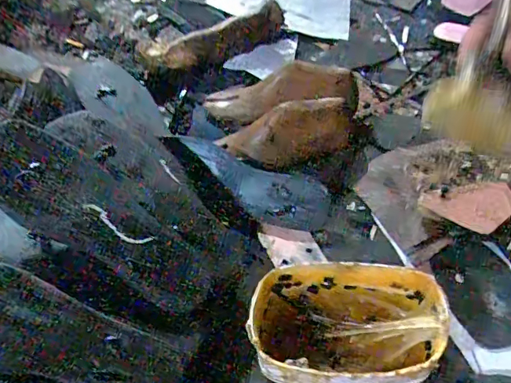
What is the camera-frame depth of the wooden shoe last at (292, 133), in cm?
65.4
